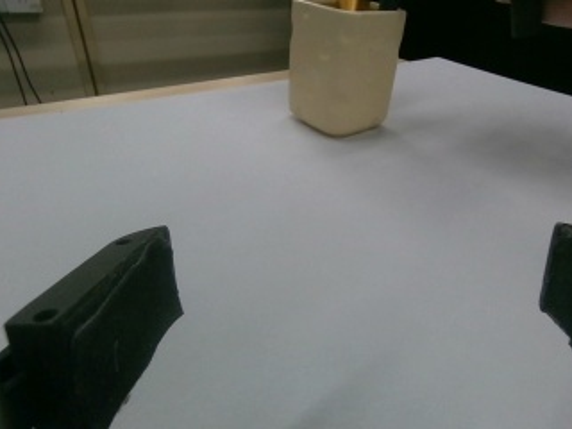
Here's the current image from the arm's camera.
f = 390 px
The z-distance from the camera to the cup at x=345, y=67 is 320 millimeters.
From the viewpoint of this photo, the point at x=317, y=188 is 290 millimeters away.
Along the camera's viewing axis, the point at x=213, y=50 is 1600 millimeters out.
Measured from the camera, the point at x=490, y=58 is 966 millimeters away.
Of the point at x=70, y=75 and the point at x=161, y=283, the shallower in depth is the point at x=161, y=283.
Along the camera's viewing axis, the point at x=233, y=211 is 261 millimeters out.
